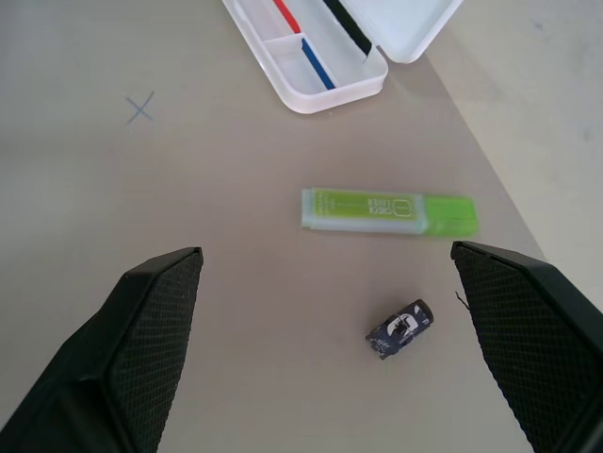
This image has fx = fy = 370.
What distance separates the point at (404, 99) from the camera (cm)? around 31.0 centimetres
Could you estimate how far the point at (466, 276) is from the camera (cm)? around 9.7 centimetres
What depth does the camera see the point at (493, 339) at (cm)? around 8.2 centimetres
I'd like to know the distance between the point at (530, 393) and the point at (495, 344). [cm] around 1.3 centimetres
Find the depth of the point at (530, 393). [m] around 0.070 metres
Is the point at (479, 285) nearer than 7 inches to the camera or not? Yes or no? yes
